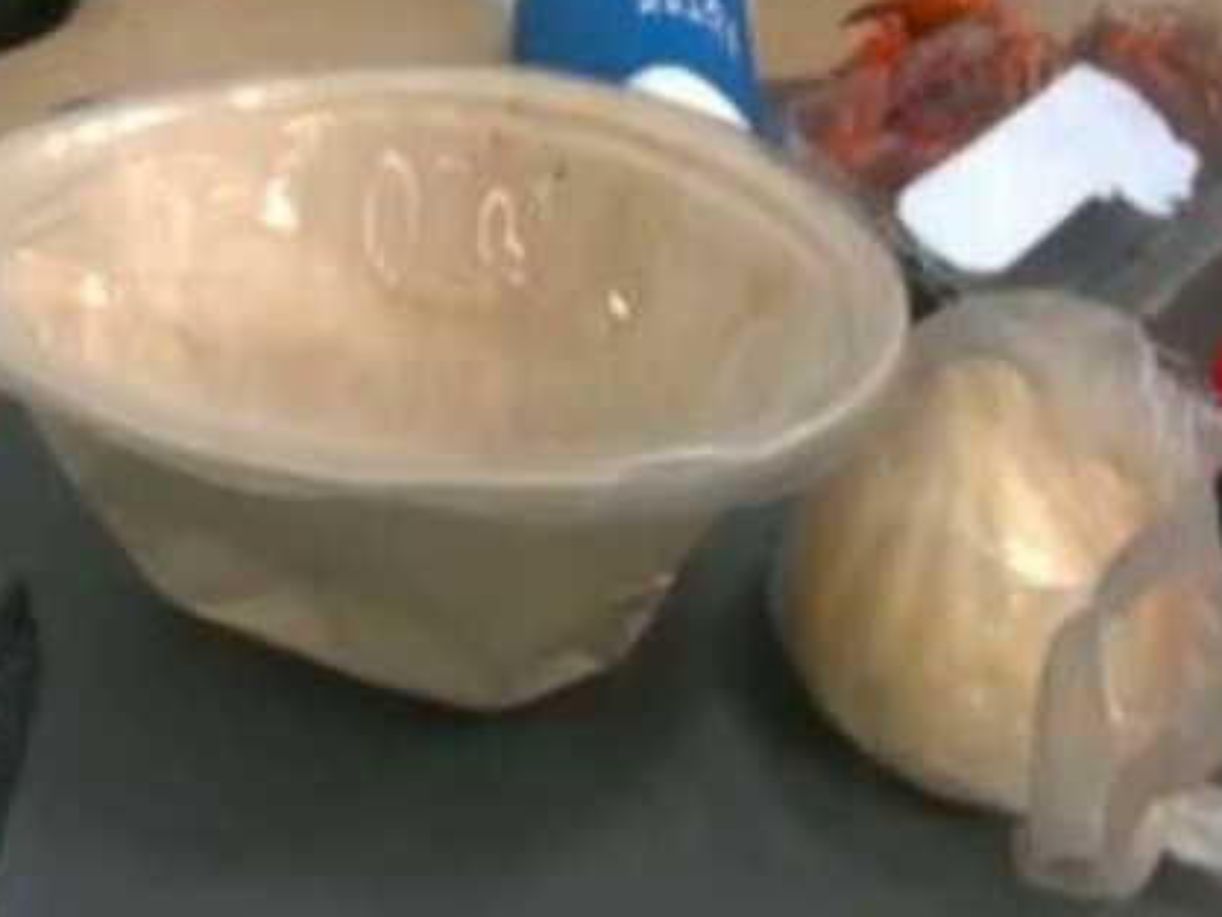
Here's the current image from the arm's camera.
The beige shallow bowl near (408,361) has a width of 13.5 centimeters.
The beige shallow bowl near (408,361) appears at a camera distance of 33.4 centimeters.
